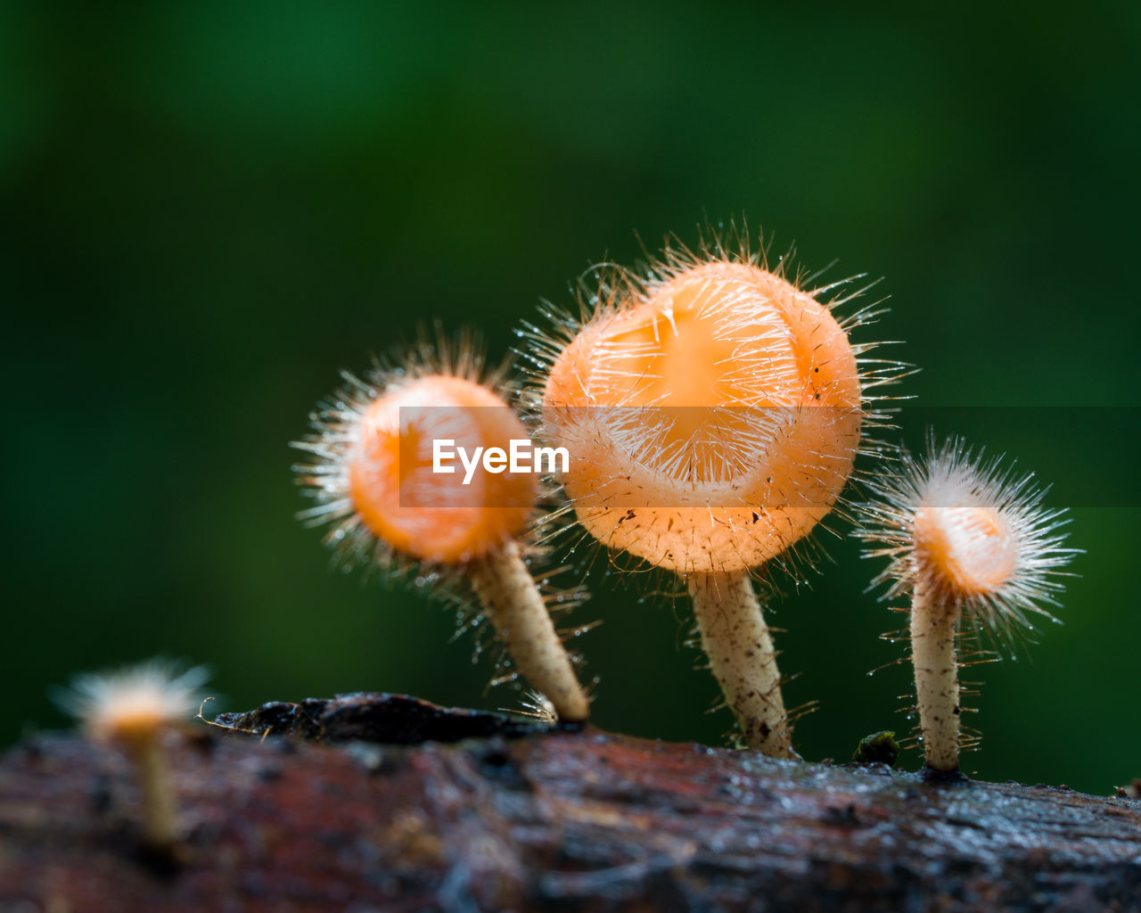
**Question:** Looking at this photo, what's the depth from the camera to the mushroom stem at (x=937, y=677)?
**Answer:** 9.0 centimeters

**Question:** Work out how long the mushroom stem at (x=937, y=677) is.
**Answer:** 1.1 centimeters

